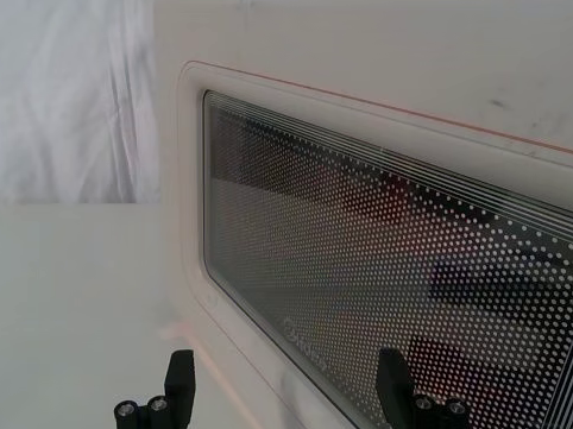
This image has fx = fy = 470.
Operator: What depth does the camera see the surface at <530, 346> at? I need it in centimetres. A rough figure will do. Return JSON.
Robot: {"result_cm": 15}
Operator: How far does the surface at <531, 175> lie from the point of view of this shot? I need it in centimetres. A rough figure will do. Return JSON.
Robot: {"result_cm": 13}
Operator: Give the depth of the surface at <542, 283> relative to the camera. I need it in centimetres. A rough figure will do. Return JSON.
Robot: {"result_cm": 14}
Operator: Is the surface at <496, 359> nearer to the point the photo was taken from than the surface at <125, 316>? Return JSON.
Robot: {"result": true}
